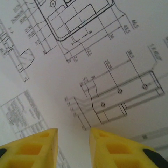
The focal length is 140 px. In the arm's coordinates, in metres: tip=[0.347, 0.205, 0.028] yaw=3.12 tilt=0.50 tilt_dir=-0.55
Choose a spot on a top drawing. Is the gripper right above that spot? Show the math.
Top drawing: pixel (81, 25)
Spot straight below the gripper: (80, 126)
Gap right in the picture ≈ -0.001 m
Gap up in the picture ≈ 0.072 m
Picture right, in the arm's axes = (cos(yaw), sin(yaw)) = (cos(3.12), sin(3.12)) = (-1.000, 0.022)
Picture up, in the arm's axes = (-sin(yaw), cos(yaw)) = (-0.022, -1.000)
Move = gap right · picture right + gap up · picture up = -0.001 · (-1.000, 0.022) + 0.072 · (-0.022, -1.000) = (-0.001, -0.072) m
Target = tip + move = (0.347, 0.205) + (-0.001, -0.072) = (0.346, 0.133) m
Length of the move = √((-0.001)² + (-0.072)²) = 0.072 m
Lined up (within 0.02 m)? 0.072 ≥ 0.02, so no
